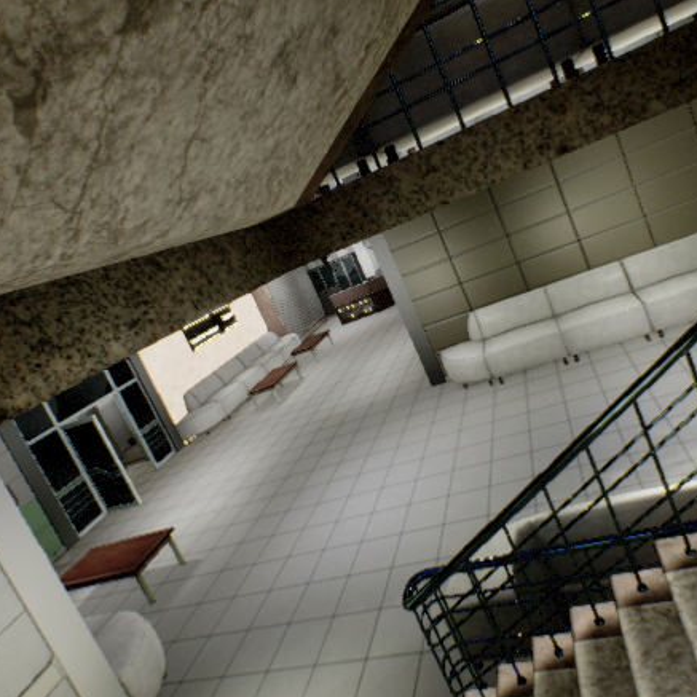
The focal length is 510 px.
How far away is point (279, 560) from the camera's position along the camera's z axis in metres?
6.48

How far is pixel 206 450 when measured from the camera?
11956mm

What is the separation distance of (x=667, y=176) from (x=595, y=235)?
1.29 meters

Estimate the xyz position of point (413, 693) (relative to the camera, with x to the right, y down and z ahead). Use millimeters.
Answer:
(496, 2501, 4036)

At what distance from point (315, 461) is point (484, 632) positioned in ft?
17.0

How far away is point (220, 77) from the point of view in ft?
4.16

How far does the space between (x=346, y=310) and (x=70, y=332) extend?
57.0 ft

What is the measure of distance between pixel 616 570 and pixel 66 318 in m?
3.30

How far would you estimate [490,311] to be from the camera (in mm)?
8534

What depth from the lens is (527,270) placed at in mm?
8257

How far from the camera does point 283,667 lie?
192 inches

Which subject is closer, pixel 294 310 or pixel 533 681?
pixel 533 681

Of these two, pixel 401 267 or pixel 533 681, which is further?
pixel 401 267

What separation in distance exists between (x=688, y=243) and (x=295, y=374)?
10504mm

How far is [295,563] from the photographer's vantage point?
626 centimetres

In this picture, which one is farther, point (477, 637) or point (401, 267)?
point (401, 267)

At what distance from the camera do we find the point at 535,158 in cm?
226

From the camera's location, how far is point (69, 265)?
1382 mm

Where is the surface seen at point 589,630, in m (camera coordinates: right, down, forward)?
(1.36, 1.57, 3.00)

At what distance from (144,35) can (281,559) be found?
6.35 metres

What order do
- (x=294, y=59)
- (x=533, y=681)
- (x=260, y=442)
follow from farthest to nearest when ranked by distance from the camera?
(x=260, y=442) > (x=533, y=681) > (x=294, y=59)

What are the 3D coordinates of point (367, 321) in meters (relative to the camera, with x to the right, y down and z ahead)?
(0.71, -1.02, 17.86)

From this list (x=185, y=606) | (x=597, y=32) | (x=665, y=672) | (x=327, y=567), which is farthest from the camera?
(x=185, y=606)
